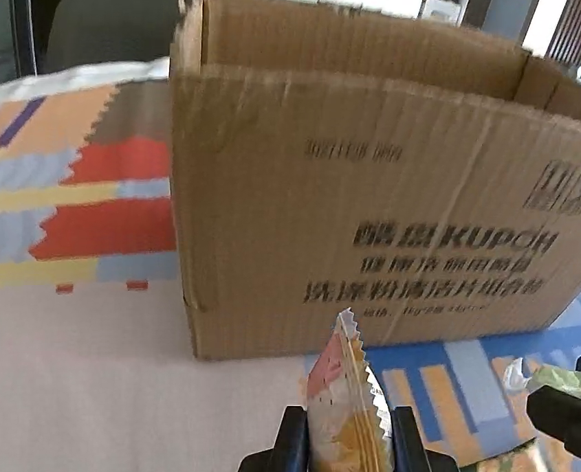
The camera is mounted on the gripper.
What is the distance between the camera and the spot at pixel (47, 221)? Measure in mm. The spot at pixel (47, 221) sits about 284mm away.
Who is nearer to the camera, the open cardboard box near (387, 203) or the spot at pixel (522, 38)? The open cardboard box near (387, 203), I think.
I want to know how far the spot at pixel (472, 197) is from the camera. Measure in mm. The spot at pixel (472, 197) sits about 151mm away.
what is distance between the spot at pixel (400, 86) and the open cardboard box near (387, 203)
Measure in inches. Estimated: 1.8in.
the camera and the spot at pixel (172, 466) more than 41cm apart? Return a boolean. false
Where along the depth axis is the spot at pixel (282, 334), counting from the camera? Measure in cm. I'd say 19.9cm.
